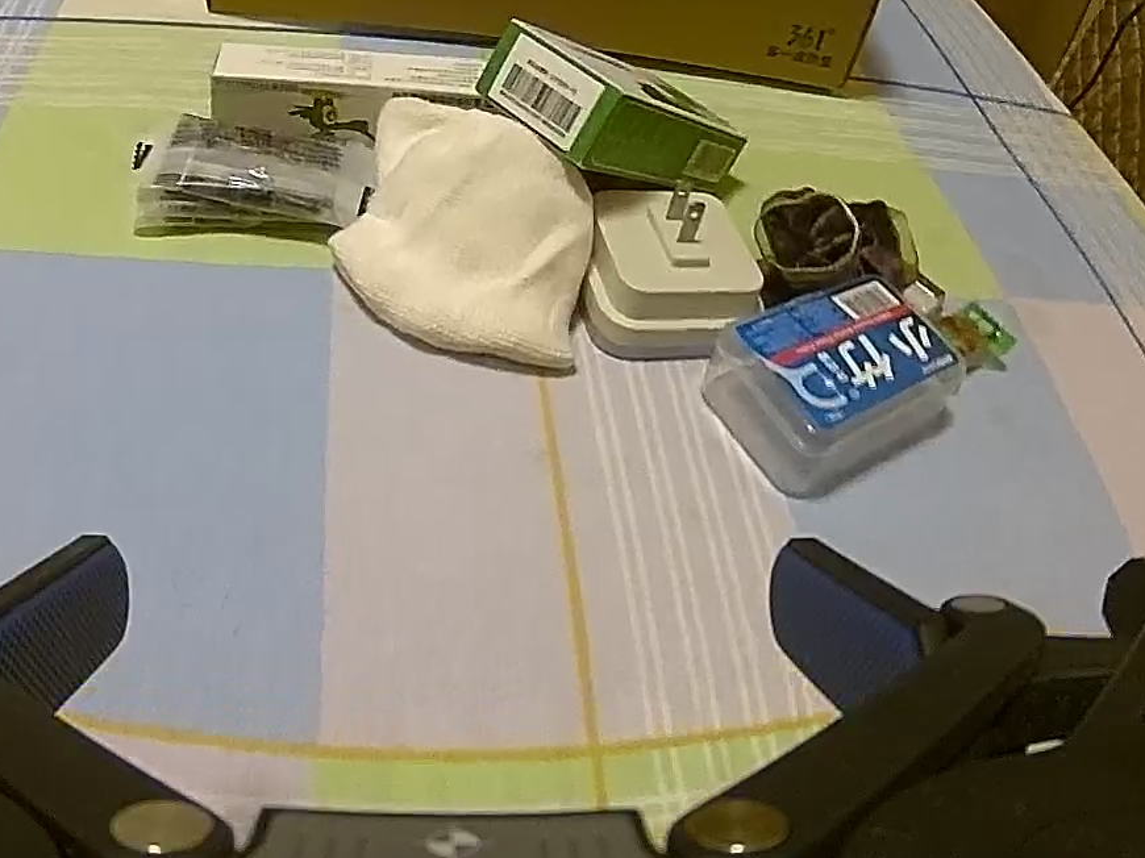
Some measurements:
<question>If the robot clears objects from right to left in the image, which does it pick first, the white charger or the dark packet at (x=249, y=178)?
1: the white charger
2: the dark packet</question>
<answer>1</answer>
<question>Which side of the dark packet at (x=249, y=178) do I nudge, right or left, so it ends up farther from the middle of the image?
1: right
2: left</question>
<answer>1</answer>
